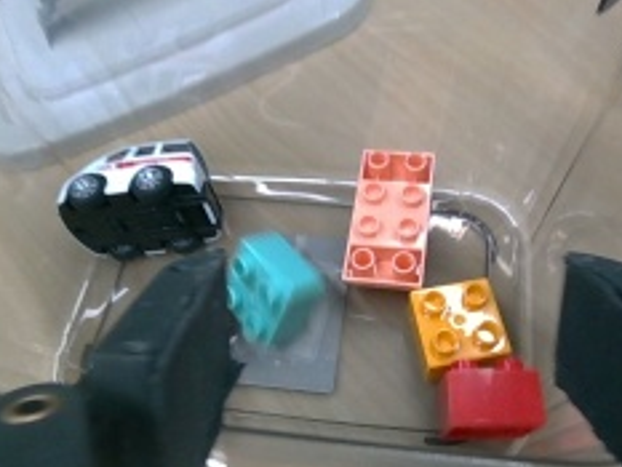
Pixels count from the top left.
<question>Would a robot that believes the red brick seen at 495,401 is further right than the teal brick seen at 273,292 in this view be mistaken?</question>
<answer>No</answer>
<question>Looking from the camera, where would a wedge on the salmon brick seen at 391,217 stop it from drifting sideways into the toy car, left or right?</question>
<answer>Left</answer>
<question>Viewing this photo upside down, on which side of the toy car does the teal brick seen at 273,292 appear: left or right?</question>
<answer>Left</answer>
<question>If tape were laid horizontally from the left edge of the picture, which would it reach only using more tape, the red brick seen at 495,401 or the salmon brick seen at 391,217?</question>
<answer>The red brick</answer>
